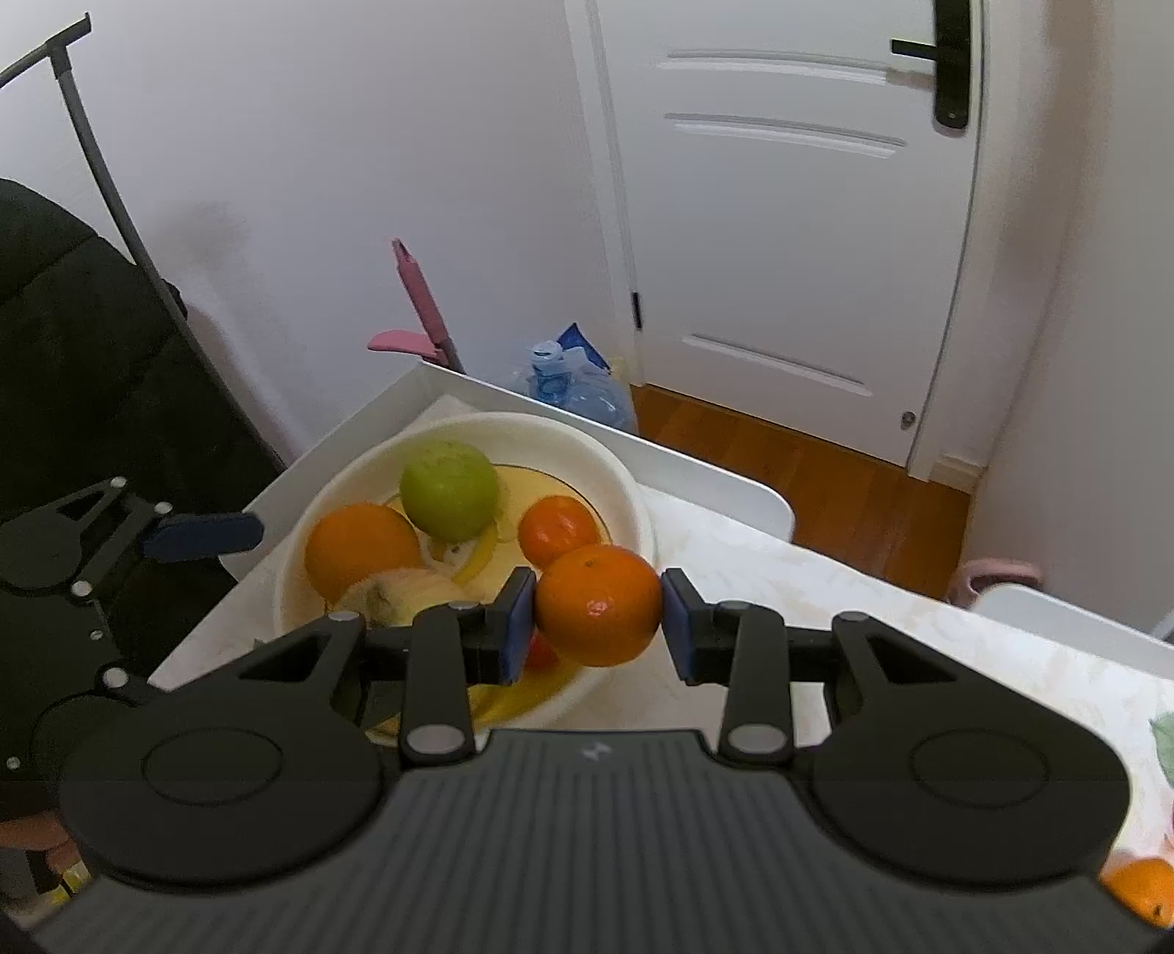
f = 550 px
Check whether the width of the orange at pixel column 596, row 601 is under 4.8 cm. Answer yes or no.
yes

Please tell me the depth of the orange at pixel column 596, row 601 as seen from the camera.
11.9 cm or so.

